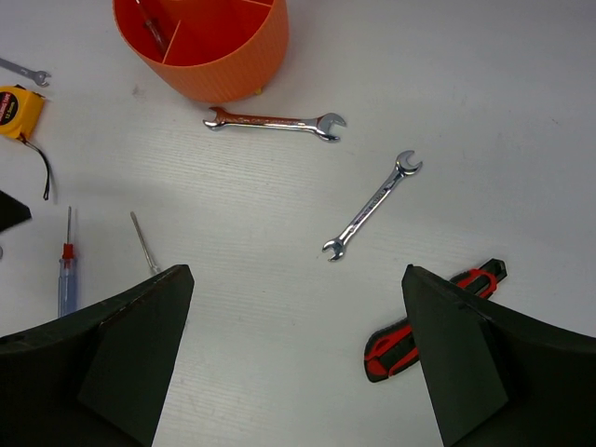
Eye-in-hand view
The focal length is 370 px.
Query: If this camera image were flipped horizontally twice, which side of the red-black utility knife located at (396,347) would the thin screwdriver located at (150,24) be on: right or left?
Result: left
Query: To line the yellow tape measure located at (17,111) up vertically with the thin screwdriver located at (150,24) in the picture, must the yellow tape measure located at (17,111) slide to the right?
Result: yes
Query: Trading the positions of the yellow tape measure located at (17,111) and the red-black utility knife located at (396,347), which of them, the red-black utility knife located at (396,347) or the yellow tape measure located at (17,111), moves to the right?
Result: the yellow tape measure
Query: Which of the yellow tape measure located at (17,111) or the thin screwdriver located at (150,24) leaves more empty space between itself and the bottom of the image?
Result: the thin screwdriver
